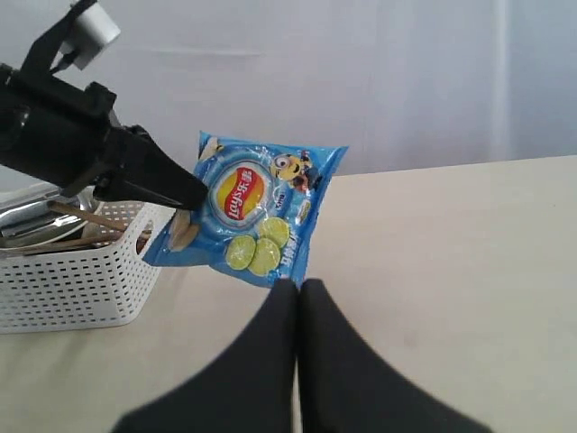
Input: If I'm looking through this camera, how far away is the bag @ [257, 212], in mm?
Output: The bag @ [257, 212] sits about 292 millimetres away.
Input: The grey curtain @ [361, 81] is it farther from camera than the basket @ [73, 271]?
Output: Yes.
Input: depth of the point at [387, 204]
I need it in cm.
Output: About 61.1 centimetres.
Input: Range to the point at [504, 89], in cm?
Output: 78.0 centimetres, roughly.
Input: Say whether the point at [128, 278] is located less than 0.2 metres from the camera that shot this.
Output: No.
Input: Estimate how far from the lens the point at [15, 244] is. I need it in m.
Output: Approximately 0.429 metres.
